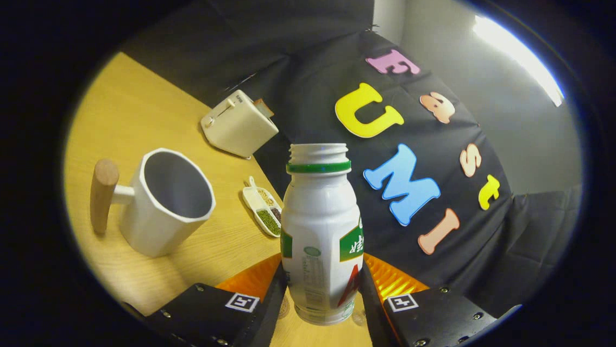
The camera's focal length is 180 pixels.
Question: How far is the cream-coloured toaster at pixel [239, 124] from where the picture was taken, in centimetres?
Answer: I'd estimate 49 centimetres.

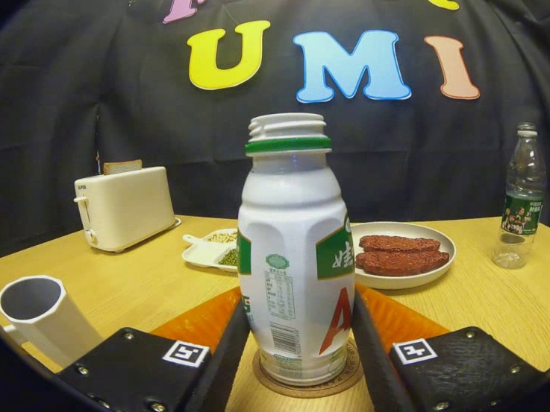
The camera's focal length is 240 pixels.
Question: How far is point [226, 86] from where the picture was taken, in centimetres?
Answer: I'd estimate 75 centimetres.

